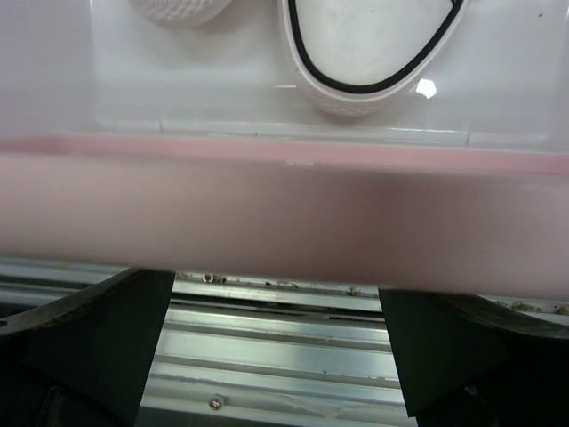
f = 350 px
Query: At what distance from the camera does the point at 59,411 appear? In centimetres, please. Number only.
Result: 7.6
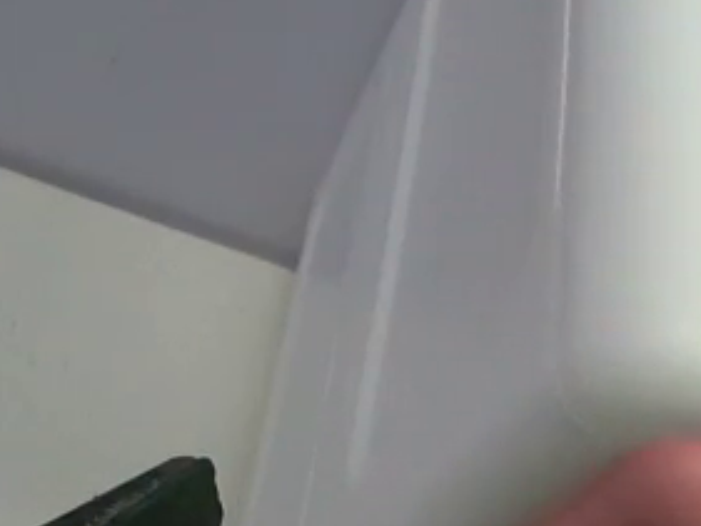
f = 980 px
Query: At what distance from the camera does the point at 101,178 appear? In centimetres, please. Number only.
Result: 71.0
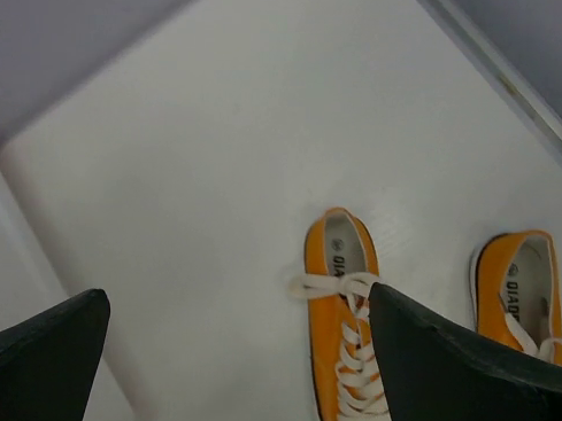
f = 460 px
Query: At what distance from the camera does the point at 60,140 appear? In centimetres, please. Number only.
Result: 55.1
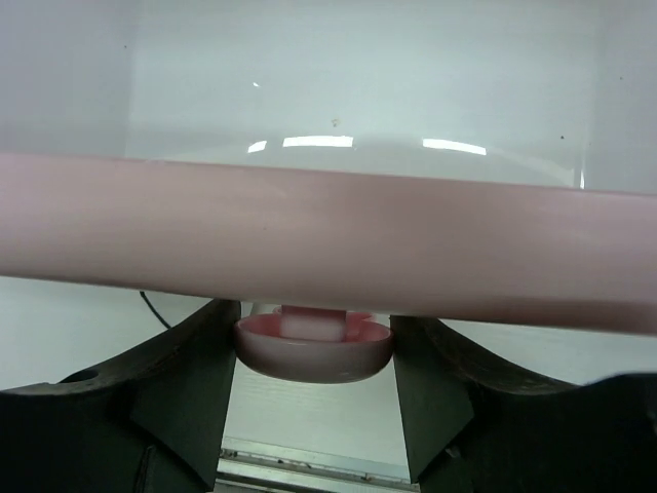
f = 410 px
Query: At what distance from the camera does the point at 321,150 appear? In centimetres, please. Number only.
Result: 23.7
